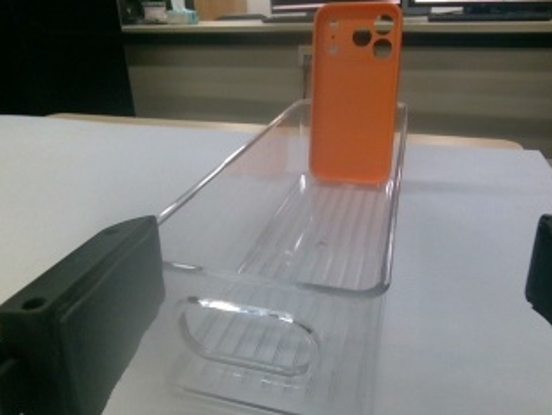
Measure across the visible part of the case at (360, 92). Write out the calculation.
Physical span ≈ 7.6 cm
Opposite edges: (311, 92), (397, 92)
Apparent span = 397 - 311 = 86 px
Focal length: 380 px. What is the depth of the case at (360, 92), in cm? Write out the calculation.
Distance = focal length * physical span / apparent span = 380 * 7.6 / 86 = 33.6 cm
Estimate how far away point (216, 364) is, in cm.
18.4
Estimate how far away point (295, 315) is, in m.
0.141
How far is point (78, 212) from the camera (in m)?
0.326
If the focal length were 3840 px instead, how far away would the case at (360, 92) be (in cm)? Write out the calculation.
Distance = focal length * physical span / apparent span = 3840 * 7.6 / 86 = 339.3 cm
